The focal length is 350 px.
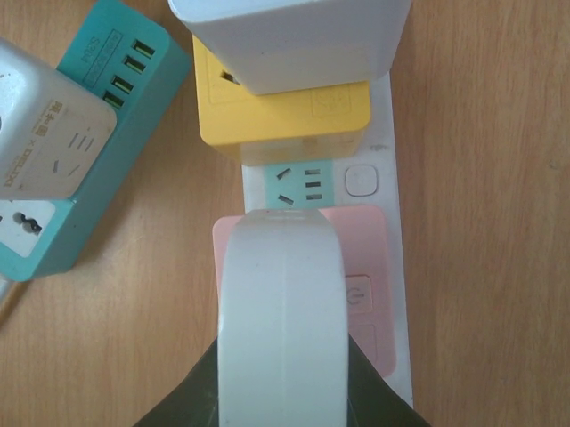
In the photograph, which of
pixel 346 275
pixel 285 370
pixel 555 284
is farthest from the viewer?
pixel 555 284

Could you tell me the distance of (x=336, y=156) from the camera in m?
0.164

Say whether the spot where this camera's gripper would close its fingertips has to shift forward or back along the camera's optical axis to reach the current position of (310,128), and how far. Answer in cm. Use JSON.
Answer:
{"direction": "forward", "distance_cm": 2.2}

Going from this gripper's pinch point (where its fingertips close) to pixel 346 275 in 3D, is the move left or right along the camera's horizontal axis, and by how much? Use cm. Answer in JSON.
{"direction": "right", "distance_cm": 2.1}

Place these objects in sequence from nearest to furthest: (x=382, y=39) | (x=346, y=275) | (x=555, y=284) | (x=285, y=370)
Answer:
(x=285, y=370) < (x=382, y=39) < (x=346, y=275) < (x=555, y=284)

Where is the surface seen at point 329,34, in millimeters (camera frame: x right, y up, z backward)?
(10, 40, -78)

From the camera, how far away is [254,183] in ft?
0.586

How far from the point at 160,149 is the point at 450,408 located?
0.753ft

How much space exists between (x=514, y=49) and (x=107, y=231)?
263 mm

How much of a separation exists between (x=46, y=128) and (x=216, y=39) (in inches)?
3.91

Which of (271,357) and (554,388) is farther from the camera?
(554,388)

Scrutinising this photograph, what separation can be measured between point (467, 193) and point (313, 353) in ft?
0.595

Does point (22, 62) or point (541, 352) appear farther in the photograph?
point (541, 352)

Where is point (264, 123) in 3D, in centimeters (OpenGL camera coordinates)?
(-0.6, 3.0, -11.8)

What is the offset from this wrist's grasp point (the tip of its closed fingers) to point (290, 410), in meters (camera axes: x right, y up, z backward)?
(0.001, 0.004, 0.043)

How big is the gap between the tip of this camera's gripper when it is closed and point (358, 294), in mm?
32

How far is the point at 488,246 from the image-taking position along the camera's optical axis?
198 mm

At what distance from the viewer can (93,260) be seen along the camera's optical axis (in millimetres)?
217

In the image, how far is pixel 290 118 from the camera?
11.7 centimetres

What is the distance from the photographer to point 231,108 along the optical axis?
0.392ft

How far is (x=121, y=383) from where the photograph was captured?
0.708ft

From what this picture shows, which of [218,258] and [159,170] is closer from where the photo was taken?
[218,258]

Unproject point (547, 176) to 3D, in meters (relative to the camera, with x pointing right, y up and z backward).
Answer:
(0.150, 0.019, -0.196)

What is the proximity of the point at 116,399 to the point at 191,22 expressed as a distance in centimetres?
23.0

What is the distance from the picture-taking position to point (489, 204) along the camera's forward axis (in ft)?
0.650

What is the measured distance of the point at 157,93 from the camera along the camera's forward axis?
0.195m

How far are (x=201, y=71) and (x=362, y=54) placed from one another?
0.191 ft
